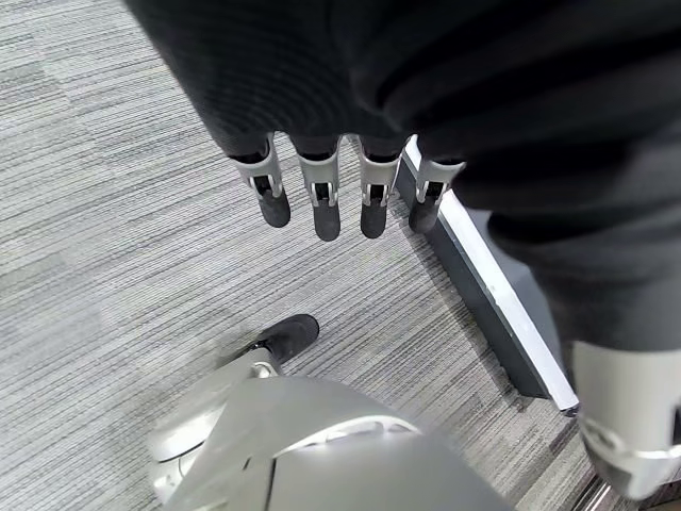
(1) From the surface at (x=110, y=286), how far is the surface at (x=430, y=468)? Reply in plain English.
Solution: Best guess: 534 mm.
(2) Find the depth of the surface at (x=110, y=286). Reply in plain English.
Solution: Close to 480 mm.
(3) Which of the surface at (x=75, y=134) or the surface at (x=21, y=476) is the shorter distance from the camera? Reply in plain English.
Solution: The surface at (x=21, y=476), by the look of it.
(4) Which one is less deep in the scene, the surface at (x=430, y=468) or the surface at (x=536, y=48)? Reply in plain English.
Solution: Closer: the surface at (x=536, y=48)
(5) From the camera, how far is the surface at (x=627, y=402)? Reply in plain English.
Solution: The depth is 73 mm.
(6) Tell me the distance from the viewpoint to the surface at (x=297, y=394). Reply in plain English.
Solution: It's 177 mm away.
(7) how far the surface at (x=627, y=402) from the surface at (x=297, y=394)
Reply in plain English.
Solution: 141 mm
